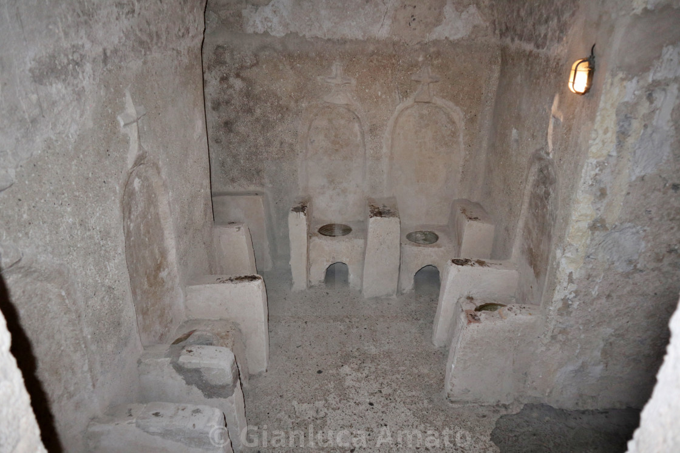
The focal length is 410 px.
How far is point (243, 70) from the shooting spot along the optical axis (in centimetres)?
517

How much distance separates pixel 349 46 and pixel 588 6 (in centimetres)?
278

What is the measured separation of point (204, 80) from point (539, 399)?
5.12 meters

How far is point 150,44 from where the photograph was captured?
3221mm

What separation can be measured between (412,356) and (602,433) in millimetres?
1792

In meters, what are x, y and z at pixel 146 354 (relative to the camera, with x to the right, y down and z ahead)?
(-1.50, 0.99, 3.21)

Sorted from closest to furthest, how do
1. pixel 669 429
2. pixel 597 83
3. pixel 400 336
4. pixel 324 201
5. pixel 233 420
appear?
pixel 669 429 → pixel 597 83 → pixel 233 420 → pixel 400 336 → pixel 324 201

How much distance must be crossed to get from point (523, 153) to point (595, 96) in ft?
4.55

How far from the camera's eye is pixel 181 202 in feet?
12.6

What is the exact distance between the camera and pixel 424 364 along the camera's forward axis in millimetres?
4426

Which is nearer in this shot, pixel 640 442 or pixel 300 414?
pixel 640 442

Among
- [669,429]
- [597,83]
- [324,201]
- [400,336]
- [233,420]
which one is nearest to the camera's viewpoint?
[669,429]

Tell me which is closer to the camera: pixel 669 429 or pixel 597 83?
pixel 669 429

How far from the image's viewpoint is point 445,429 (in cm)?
367

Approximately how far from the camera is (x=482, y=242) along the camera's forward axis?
506 centimetres

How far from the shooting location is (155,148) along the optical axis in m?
3.32

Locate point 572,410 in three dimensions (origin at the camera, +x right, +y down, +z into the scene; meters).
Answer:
(2.12, 1.68, 3.78)

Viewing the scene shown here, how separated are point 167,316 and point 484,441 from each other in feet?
9.69

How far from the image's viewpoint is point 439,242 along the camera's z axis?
5.54 meters

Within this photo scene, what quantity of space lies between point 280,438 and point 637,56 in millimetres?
3897

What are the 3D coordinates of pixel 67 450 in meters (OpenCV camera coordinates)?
(-1.66, 1.36, 2.51)

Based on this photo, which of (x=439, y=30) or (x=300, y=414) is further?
(x=439, y=30)

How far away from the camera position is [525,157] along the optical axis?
4160 millimetres
